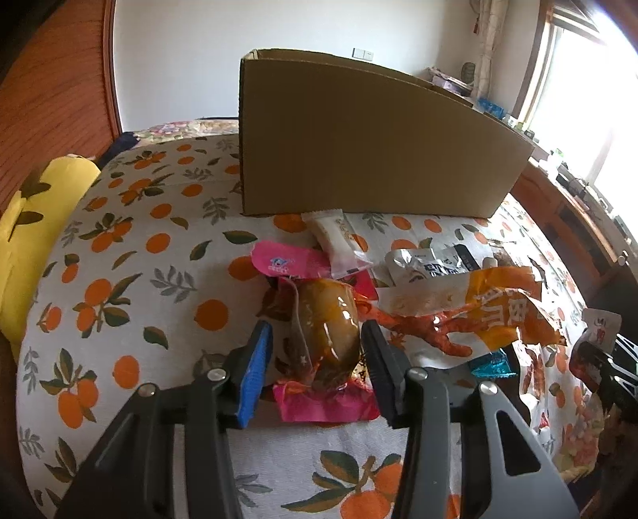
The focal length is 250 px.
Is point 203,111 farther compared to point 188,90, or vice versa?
point 203,111

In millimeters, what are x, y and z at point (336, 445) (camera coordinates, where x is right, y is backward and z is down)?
(10, -99, 91)

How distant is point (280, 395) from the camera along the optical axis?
0.313ft

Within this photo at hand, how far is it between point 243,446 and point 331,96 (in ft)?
0.645

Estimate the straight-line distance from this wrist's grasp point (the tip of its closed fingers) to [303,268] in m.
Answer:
0.041

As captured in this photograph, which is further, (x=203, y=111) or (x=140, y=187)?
(x=203, y=111)

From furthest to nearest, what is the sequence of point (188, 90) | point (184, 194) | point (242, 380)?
point (188, 90)
point (184, 194)
point (242, 380)

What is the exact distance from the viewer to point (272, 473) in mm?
85

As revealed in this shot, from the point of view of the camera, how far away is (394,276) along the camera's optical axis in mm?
163

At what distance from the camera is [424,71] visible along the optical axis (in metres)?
1.472

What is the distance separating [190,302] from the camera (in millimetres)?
136

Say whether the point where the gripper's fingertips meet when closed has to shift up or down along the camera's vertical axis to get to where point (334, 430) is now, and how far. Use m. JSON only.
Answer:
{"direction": "down", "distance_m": 0.049}

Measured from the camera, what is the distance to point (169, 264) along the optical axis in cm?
15.0

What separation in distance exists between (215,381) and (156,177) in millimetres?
243

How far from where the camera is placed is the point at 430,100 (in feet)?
0.418

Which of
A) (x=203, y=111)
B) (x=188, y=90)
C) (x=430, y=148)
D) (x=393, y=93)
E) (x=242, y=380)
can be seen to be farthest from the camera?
(x=203, y=111)

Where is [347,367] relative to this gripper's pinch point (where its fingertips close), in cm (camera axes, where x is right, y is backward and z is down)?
(1.3, 3.4, 0.8)

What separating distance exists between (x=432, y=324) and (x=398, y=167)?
0.400 ft

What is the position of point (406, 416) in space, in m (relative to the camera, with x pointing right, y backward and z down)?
(0.027, -0.060, 0.045)

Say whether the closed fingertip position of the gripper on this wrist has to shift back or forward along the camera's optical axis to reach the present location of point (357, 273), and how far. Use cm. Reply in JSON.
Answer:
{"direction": "forward", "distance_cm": 3.1}

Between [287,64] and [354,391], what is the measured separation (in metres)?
0.172

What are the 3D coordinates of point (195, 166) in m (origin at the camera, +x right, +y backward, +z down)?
(-0.134, -0.232, -0.109)

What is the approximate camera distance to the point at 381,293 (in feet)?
0.516

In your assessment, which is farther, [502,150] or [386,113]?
[502,150]

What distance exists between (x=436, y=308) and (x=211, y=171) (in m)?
0.244

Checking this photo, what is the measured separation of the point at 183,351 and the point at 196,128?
108.4cm

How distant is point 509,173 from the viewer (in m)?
0.196
